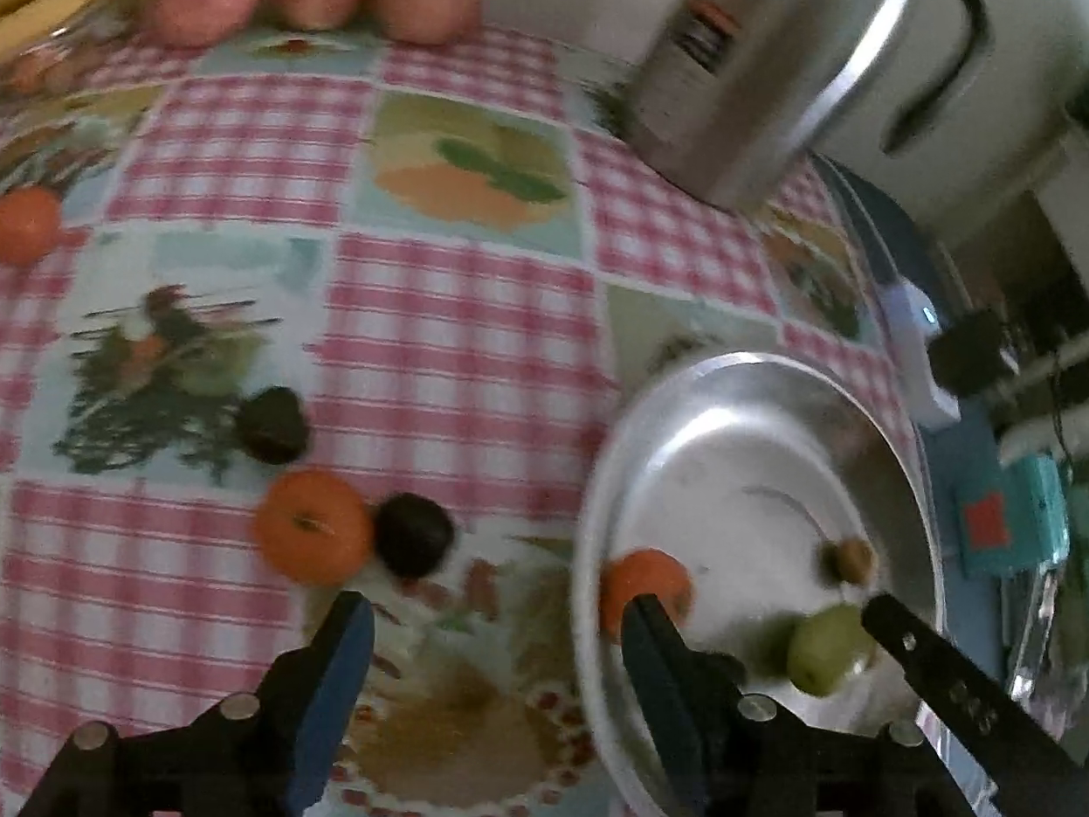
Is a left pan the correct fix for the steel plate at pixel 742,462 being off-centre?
no

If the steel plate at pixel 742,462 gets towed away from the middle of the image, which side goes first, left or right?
right

